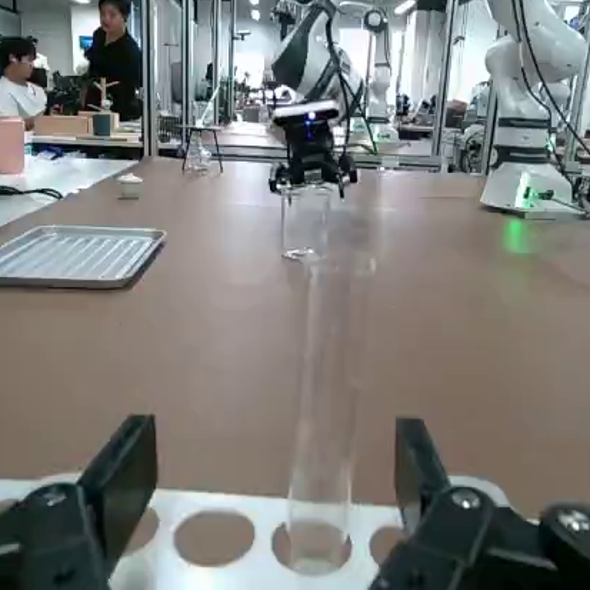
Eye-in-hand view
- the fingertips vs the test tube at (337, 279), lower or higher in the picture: Lower.
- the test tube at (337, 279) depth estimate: 13.9 cm.
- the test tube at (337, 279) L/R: Right.
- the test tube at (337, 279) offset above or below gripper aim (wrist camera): Up 4.6 cm.
